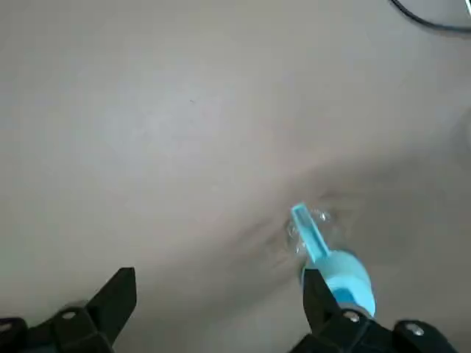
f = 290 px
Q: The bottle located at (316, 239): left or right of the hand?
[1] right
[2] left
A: [1]
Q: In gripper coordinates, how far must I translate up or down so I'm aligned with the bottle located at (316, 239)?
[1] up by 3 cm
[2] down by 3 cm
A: [2]
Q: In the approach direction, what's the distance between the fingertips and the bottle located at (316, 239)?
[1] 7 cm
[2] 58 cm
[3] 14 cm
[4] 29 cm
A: [3]
